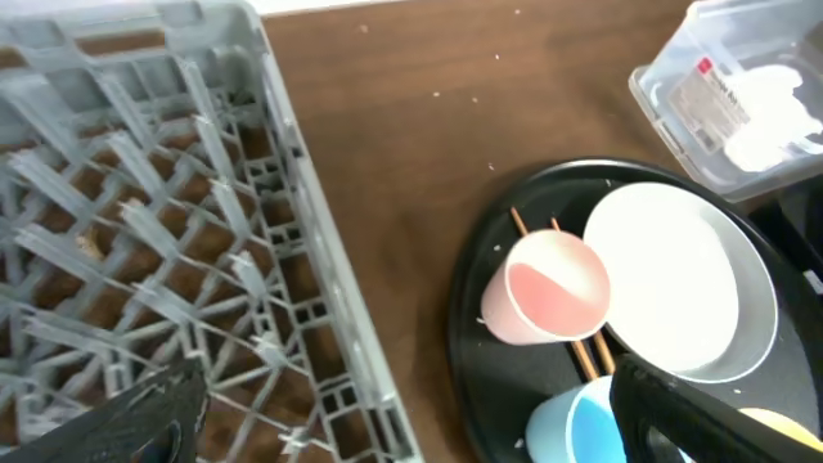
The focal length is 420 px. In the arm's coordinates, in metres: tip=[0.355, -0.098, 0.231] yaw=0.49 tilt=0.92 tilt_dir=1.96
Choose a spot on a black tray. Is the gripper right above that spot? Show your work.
Black tray: at (507, 377)
Going straight down, the gripper lands at: (367, 418)
Error right in the image ≈ 0.111 m
Error up in the image ≈ 0.032 m
Image right, in the arm's axes = (cos(yaw), sin(yaw)) = (cos(0.49), sin(0.49)) = (0.882, 0.471)
Image up, in the arm's axes = (-sin(yaw), cos(yaw)) = (-0.471, 0.882)
Move = error right × image right + error up × image up = 0.111 × (0.882, 0.471) + 0.032 × (-0.471, 0.882) = (0.083, 0.081) m
Goal = tip + move = (0.355, -0.098) + (0.083, 0.081) = (0.438, -0.017) m
Distance to move = √(0.083² + 0.081²) = 0.116 m
Lined up (within 0.02 m)? 0.116 ≥ 0.02, so no
